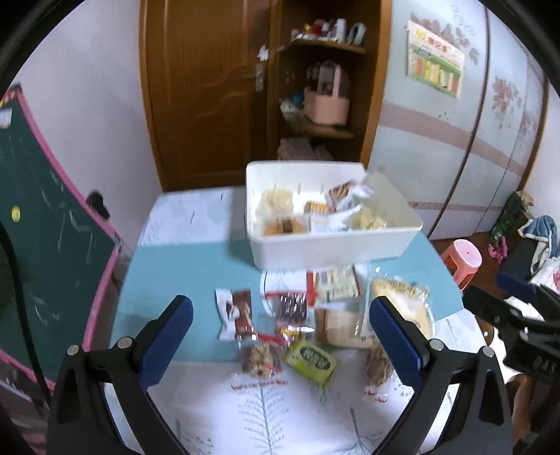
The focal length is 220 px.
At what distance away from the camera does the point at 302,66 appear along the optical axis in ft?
3.356

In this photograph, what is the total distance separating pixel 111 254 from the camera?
1.668ft

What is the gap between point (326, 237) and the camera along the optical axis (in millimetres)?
307

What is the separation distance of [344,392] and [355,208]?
1.197ft

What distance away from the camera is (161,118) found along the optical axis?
1158mm

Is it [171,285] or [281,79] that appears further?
[281,79]

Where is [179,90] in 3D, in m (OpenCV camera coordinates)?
(-0.641, -0.958, 1.049)

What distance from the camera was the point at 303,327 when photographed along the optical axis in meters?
0.280

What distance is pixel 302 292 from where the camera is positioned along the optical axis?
33.3cm

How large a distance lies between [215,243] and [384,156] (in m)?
0.888

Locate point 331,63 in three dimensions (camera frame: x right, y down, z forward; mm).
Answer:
(249, -810, 734)

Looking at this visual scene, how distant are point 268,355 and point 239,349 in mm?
54

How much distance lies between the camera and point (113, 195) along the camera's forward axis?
884 millimetres

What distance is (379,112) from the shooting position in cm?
71.4

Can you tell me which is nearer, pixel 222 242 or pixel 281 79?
pixel 222 242

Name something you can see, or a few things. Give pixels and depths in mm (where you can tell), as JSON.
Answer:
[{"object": "white leaf-print cloth", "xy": [273, 420], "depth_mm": 191}, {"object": "large yellow cracker pack", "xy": [399, 301], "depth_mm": 280}, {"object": "green chalkboard", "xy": [39, 252]}, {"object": "dark red packet", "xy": [292, 308], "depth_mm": 290}, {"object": "green packet", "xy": [310, 358], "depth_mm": 239}, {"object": "brown-and-white packet", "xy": [235, 314], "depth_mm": 283}]

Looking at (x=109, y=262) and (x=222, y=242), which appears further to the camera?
(x=109, y=262)

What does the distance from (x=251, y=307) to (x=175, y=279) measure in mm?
145
